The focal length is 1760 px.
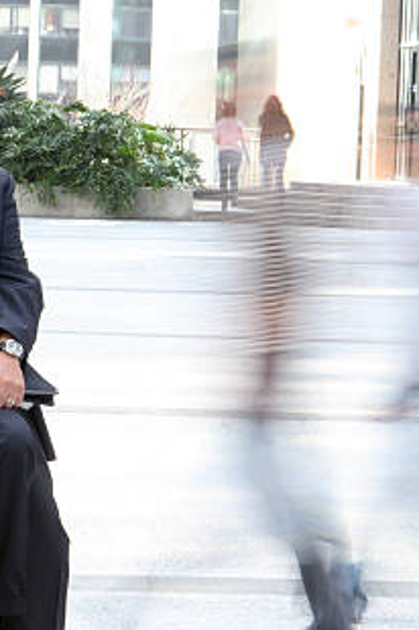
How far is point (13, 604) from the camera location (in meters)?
3.35

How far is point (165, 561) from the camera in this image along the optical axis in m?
5.46

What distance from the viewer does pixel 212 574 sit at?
535 cm

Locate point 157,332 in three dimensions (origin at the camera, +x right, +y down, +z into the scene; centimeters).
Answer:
(-35, 12, 1196)

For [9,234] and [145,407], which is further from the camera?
[145,407]

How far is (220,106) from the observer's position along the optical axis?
2.69m

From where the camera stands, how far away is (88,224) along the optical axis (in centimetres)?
2519

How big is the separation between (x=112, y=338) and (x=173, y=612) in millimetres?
6702

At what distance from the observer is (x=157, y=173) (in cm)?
2740

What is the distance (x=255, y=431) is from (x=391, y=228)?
2.17 ft

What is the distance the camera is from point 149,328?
12.2 metres

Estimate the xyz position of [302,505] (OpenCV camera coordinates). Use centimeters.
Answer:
(24, 49, 454)

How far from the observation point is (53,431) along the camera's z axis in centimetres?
784

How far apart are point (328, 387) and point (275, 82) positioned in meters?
6.66

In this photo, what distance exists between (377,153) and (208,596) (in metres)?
27.8

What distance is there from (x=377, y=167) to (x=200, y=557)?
26.4 meters

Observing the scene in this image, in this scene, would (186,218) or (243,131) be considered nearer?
(243,131)

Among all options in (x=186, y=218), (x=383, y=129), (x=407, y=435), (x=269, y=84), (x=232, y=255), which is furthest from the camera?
(x=383, y=129)

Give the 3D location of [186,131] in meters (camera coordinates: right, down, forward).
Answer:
(-0.44, -3.49, 33.28)

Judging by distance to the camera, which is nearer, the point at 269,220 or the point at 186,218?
the point at 269,220

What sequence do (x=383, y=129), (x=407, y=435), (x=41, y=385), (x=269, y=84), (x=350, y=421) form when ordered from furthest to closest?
(x=383, y=129) > (x=350, y=421) > (x=407, y=435) > (x=41, y=385) > (x=269, y=84)

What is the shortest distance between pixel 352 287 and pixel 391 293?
0.80 ft

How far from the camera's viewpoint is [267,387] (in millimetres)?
4525
